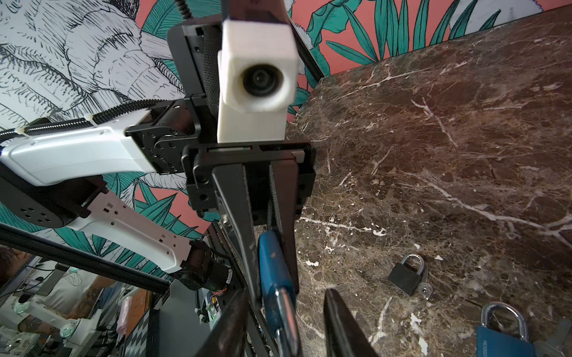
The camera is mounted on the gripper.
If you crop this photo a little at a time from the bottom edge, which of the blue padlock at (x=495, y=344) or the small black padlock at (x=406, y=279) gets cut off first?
The blue padlock.

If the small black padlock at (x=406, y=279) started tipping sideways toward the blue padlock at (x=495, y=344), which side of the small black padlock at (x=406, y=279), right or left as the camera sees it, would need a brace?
Right.

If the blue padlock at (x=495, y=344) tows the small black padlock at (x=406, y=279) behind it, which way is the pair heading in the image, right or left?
Right.

